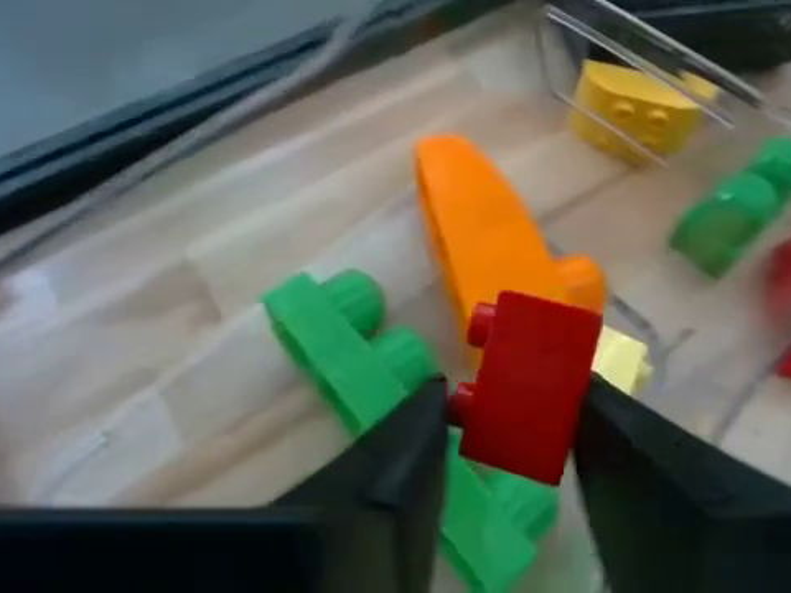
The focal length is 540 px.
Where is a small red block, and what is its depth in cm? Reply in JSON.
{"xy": [528, 384], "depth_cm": 9.0}
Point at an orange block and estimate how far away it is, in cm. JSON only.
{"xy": [485, 231], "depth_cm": 21.0}
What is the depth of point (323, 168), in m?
0.264
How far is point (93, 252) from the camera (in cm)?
24.0
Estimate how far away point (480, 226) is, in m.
0.212
